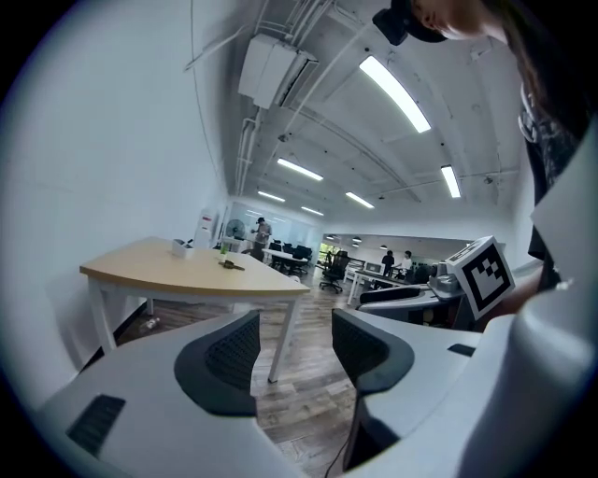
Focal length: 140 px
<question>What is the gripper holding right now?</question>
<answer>Nothing, it's empty.</answer>
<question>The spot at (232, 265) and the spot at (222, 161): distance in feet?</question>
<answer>11.5</answer>
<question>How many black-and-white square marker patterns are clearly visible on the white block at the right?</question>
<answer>There is one clearly visible marker pattern.</answer>
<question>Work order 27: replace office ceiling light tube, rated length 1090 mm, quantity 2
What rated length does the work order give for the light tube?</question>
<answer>1090 mm</answer>
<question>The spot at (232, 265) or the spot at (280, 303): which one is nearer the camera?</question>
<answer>spot at (232, 265)</answer>
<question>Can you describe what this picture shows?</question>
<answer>A fisheye view of an open office with a light wood-topped table on the left, long ceiling lights, people in the background, and a person close to the camera on the right.</answer>
